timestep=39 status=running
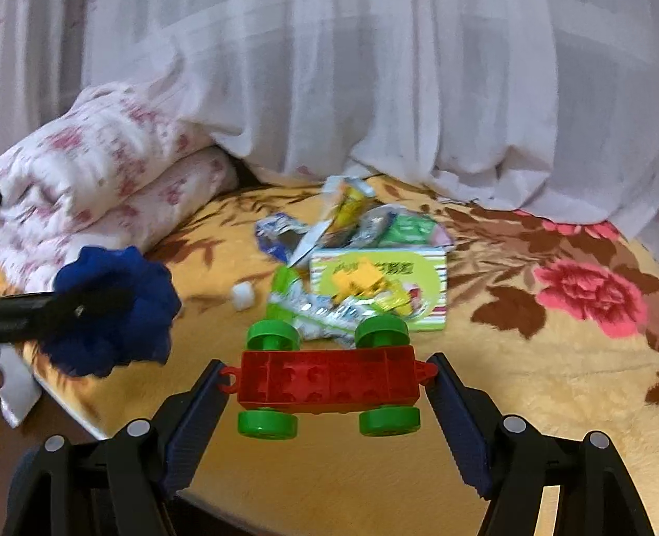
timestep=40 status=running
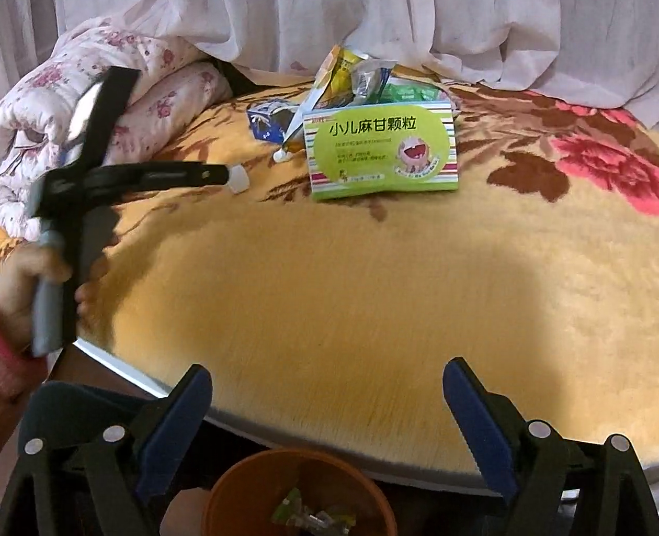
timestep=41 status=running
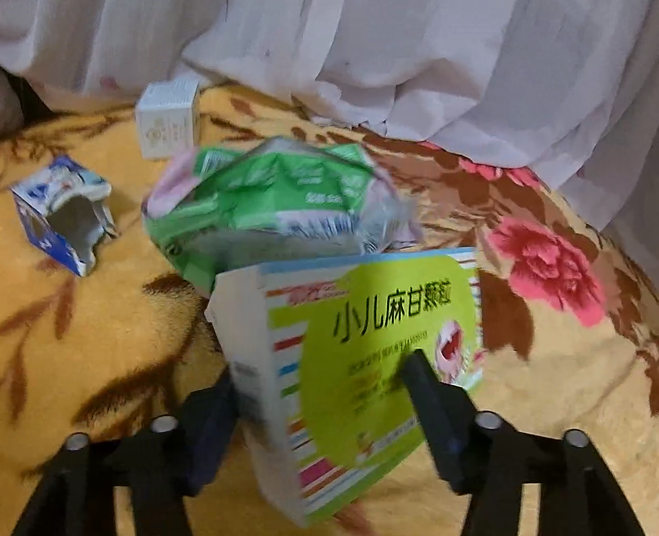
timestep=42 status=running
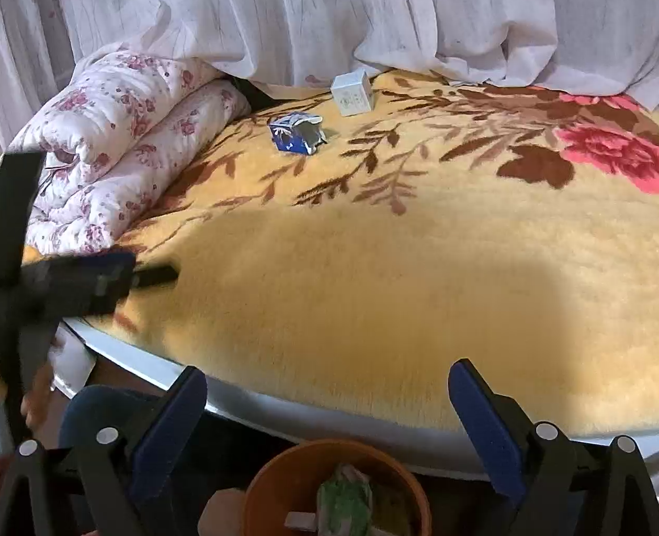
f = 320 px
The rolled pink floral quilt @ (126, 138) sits 16.9 inches from the camera.
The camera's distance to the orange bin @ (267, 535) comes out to 12.9 inches.
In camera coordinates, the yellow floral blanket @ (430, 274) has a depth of 8.2 inches.
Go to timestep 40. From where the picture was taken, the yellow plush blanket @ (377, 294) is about 7.5 inches away.
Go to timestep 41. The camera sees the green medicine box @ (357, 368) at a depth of 4.0 inches.
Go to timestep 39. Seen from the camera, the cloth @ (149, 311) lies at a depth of 7.1 inches.
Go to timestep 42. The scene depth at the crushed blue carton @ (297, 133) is 16.4 inches.
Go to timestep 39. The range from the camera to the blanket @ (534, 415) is 8.0 inches.
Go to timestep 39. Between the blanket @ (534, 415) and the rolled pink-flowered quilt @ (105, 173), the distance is 24.1 inches.
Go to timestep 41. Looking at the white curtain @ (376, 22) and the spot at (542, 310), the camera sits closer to the spot at (542, 310).
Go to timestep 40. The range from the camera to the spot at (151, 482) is 2.3 inches.
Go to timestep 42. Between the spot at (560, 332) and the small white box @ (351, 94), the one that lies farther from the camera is the small white box @ (351, 94).
